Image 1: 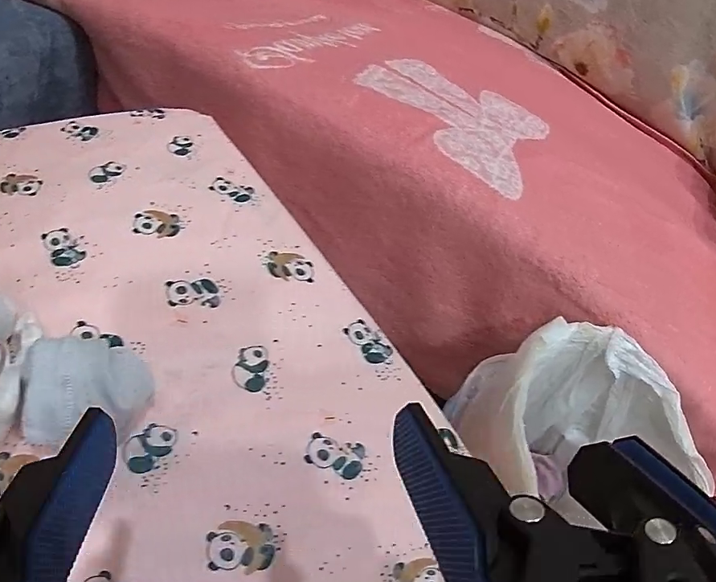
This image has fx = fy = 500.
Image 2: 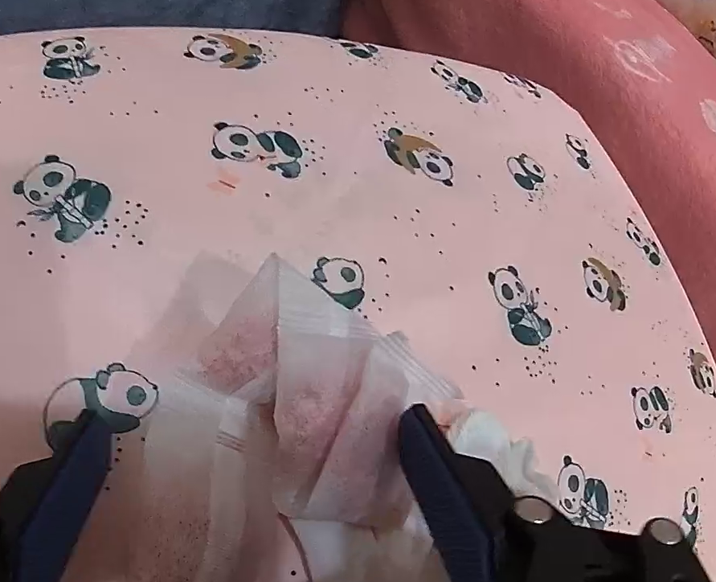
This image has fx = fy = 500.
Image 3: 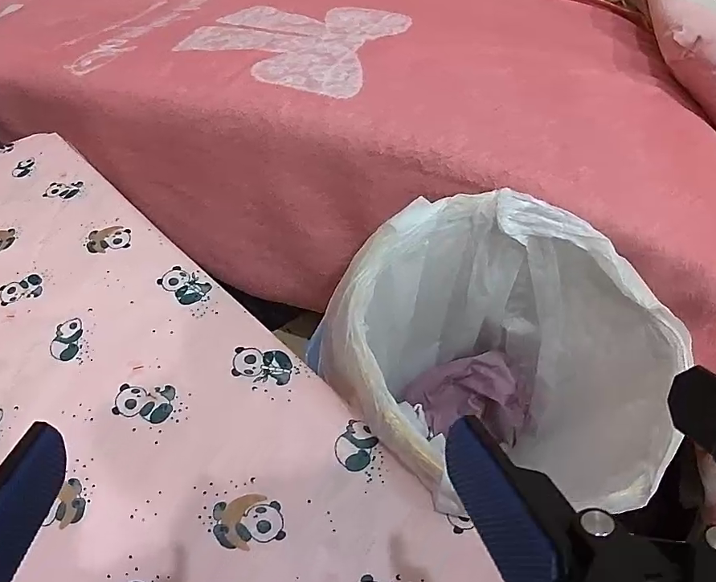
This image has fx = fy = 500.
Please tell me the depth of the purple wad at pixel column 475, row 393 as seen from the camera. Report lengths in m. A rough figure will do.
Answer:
Looks like 0.46 metres.
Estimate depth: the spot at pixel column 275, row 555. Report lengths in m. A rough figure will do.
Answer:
Looks like 0.21 metres.
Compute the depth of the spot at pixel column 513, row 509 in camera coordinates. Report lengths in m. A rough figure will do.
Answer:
Close to 0.09 metres.
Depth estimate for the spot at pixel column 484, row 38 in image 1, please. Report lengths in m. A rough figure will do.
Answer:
Somewhere near 0.84 metres.
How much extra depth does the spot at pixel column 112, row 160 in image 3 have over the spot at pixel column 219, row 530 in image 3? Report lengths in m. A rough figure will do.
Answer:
The spot at pixel column 112, row 160 in image 3 sits 0.27 metres further back.
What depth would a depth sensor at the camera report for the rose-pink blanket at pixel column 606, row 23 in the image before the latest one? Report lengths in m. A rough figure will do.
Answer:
It's roughly 0.35 metres from the lens.
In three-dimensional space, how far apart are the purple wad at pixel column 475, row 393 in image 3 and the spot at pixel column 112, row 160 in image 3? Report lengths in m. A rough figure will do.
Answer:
They're about 0.45 metres apart.
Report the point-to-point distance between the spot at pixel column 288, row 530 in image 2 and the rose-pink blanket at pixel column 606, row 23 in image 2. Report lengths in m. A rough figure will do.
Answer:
Best guess: 0.45 metres.
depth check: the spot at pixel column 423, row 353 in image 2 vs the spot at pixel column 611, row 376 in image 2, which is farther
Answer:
The spot at pixel column 611, row 376 in image 2 is further away.
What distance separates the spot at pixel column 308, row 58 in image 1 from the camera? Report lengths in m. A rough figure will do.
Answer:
Its depth is about 0.49 metres.
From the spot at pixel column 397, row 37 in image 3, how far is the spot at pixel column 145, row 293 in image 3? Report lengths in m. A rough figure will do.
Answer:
That's roughly 0.42 metres.
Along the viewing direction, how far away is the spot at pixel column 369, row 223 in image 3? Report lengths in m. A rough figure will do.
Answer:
0.43 metres or so.
